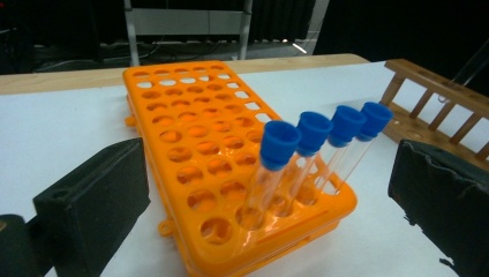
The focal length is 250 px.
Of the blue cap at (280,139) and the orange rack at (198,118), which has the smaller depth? The blue cap, I think.
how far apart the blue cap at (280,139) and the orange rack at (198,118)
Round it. About 13 cm apart.
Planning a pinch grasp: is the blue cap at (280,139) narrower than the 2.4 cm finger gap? Yes.
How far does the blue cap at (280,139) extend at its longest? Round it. That's around 2 cm.
